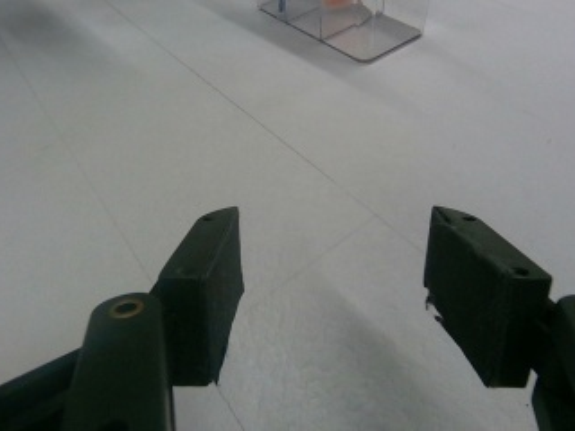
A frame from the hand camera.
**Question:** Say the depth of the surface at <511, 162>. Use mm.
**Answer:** It's roughly 185 mm from the lens.

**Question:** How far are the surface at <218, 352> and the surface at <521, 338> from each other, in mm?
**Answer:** Approximately 58 mm.

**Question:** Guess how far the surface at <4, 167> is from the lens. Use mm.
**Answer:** Somewhere near 219 mm.

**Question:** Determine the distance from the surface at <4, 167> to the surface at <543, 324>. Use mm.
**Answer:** The distance is about 257 mm.

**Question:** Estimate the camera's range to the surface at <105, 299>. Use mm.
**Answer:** The depth is 161 mm.

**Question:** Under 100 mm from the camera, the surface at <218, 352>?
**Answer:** Yes

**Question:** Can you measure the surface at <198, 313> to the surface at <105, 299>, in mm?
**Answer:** My estimate is 108 mm.

